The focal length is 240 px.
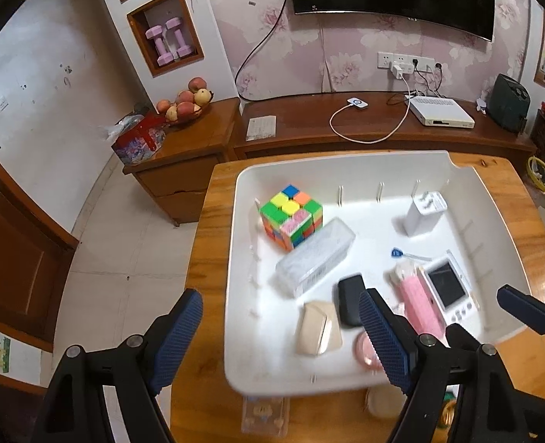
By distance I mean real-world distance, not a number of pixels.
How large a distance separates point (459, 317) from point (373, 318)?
0.658ft

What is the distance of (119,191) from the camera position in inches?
62.98

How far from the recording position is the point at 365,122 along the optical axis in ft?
2.966

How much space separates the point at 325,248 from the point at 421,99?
1.154m

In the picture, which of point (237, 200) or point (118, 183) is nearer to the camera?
point (237, 200)

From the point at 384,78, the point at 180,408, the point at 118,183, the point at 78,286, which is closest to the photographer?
the point at 180,408

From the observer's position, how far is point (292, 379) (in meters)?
0.215

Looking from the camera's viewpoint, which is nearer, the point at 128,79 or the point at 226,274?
the point at 226,274

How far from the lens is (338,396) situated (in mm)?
196

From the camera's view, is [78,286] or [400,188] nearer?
[400,188]

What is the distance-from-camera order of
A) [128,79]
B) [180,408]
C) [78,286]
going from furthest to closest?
[128,79] → [78,286] → [180,408]

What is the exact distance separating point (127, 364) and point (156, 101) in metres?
1.283

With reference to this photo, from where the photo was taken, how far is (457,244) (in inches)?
10.24

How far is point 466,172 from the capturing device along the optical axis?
0.782 feet

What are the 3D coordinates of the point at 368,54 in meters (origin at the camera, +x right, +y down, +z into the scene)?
(0.462, -0.822, 0.883)

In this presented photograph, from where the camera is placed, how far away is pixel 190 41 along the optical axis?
80.9 cm

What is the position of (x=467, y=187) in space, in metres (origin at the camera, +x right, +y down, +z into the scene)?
(0.264, -0.049, 0.240)

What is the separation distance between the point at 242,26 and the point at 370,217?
3.457 feet

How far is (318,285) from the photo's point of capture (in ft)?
0.895

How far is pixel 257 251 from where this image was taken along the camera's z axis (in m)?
0.305

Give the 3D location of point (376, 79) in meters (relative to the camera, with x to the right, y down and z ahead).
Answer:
(0.535, -0.745, 0.995)

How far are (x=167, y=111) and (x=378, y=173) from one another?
0.937 m

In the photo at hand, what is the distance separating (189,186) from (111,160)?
4.797ft
